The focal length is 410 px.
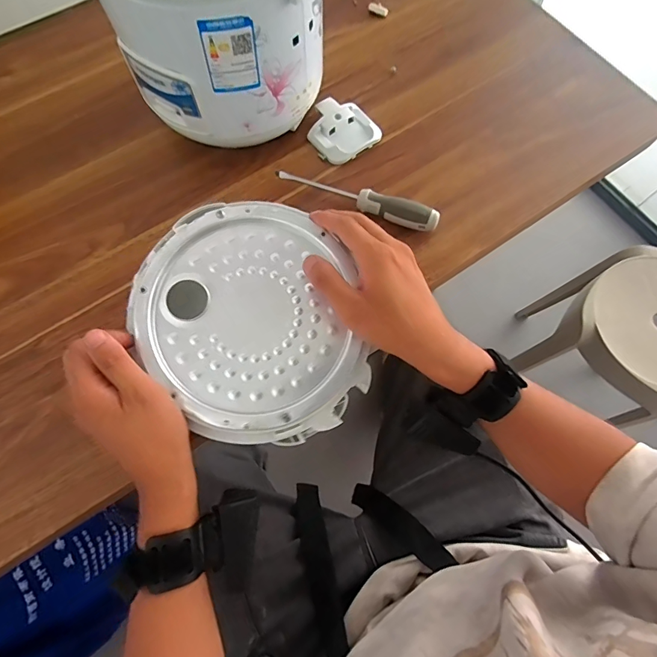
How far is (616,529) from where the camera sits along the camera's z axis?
0.306m

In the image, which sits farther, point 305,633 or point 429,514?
point 429,514

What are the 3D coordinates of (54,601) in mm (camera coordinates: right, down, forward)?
(-487, 486, 722)

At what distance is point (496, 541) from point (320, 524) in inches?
8.35

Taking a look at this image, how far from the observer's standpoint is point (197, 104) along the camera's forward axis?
400 mm

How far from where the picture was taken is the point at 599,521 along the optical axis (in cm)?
32.2

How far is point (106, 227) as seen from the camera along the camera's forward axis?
0.449 m

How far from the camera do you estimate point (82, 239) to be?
44.4 cm

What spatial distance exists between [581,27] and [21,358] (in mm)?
1841

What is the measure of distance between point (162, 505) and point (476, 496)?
0.371m

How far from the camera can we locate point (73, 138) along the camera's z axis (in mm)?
496

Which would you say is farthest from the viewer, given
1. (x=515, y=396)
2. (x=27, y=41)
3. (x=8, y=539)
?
(x=27, y=41)

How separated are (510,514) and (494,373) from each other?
0.882 ft

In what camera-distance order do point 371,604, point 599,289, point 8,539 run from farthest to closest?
point 599,289, point 371,604, point 8,539

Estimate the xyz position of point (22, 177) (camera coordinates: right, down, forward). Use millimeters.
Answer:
(-359, -177, 477)

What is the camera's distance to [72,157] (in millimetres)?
492

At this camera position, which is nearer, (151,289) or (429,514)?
(151,289)

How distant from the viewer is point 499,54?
551 millimetres

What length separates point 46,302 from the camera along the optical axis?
0.417m

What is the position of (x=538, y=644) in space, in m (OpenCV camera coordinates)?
(0.121, 0.182, 0.234)

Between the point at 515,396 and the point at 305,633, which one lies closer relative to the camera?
the point at 515,396

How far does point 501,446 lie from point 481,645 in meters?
0.143
